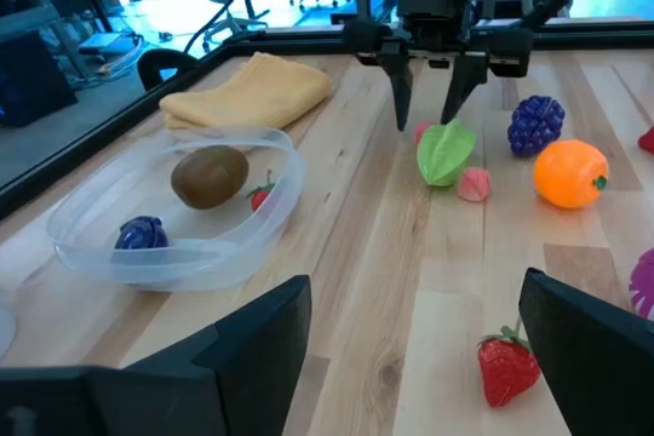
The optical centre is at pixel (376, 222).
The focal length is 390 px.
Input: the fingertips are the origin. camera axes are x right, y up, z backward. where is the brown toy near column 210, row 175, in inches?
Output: -5.8, 2.3, -8.3
